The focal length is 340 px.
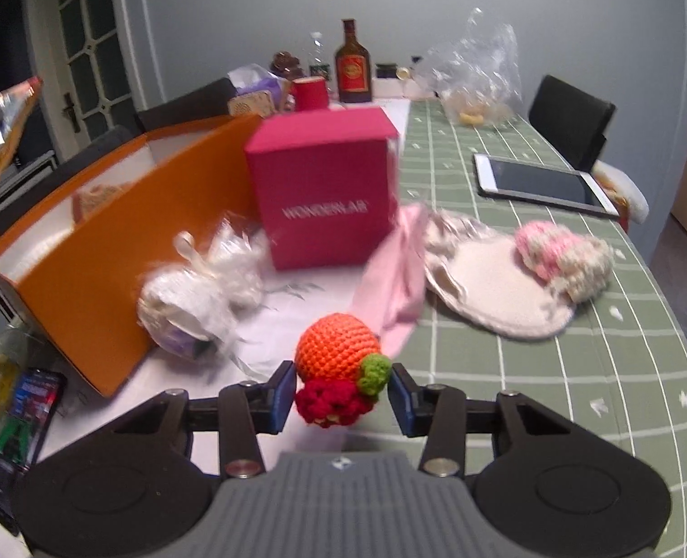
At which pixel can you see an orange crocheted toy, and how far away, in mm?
(337, 349), 134 mm

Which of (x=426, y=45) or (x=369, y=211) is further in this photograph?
(x=426, y=45)

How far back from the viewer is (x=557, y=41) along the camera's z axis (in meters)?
0.70

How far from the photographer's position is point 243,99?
776mm

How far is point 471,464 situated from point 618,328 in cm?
18.2

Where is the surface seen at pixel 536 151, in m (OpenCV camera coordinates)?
(0.356, -0.240, 0.522)

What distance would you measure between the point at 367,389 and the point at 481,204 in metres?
0.32

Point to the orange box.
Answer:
(105,257)

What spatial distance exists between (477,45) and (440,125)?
343mm

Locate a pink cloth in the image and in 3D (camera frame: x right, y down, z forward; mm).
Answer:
[396,279], at (40, 1, 256)

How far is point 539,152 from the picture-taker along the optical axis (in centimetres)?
51.6

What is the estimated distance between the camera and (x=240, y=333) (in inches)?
10.08

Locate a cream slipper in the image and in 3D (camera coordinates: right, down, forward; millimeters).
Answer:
(498, 288), at (129, 8, 261)

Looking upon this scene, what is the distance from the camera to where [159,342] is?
223 mm

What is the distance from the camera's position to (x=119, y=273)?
20.6 centimetres

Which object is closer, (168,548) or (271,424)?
(168,548)

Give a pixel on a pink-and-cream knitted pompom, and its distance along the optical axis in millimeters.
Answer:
(566, 257), 234 millimeters

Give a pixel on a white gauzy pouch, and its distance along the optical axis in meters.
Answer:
(199,288), 0.221 meters

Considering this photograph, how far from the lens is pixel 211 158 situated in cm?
27.4

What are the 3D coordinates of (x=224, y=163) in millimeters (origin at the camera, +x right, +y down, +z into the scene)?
(-112, -109, 292)

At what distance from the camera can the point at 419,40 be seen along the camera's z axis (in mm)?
828

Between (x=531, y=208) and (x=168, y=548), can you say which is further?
(x=531, y=208)

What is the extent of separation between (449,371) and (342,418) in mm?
113
